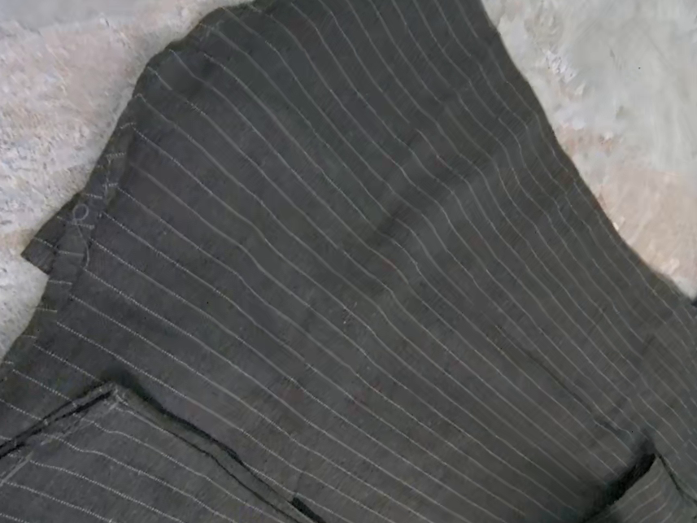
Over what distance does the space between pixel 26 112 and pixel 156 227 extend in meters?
0.059

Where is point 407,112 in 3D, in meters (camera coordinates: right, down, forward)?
(0.038, -0.079, 0.335)

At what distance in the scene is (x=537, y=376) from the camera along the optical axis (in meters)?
0.377

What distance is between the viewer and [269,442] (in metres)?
0.306

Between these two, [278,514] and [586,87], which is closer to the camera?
[278,514]

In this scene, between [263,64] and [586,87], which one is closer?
[263,64]

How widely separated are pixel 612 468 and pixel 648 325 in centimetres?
12.1

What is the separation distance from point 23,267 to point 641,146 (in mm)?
400

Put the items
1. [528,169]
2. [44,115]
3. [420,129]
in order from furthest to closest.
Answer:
[528,169], [420,129], [44,115]

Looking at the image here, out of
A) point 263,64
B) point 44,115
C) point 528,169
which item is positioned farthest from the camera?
point 528,169

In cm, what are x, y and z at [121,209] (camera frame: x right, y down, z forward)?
(-9.5, -1.8, 28.3)

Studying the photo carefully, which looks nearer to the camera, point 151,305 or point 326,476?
point 151,305

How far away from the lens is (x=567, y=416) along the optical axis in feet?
1.281

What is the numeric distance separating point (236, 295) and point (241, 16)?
124 millimetres

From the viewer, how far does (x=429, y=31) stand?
13.36 inches

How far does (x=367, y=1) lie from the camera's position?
0.325 metres

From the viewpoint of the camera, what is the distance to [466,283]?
13.90 inches

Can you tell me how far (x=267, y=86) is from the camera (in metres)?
0.306

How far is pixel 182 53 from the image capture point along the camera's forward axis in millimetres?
292

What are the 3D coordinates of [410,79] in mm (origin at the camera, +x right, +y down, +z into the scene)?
(39, -96, 335)

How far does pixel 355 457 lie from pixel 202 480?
82mm

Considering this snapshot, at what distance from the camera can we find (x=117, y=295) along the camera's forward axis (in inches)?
11.12

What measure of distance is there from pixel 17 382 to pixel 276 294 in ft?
0.367
